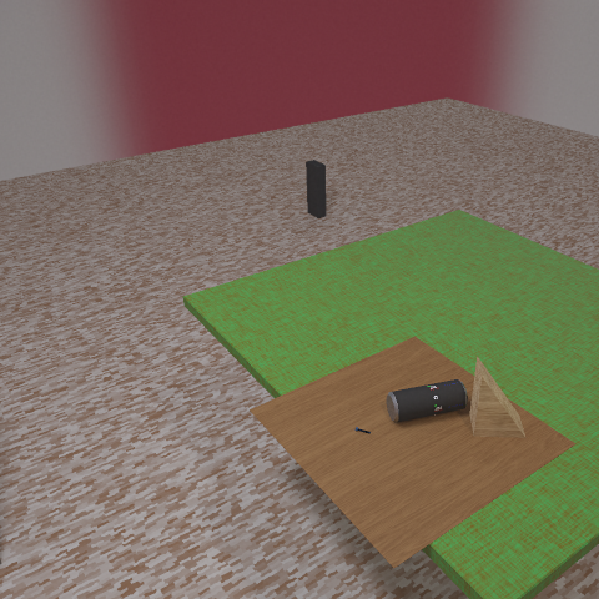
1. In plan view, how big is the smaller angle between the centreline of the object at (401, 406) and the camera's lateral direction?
13°
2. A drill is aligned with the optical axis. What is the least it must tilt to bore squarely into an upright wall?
30°
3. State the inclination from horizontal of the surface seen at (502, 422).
90°
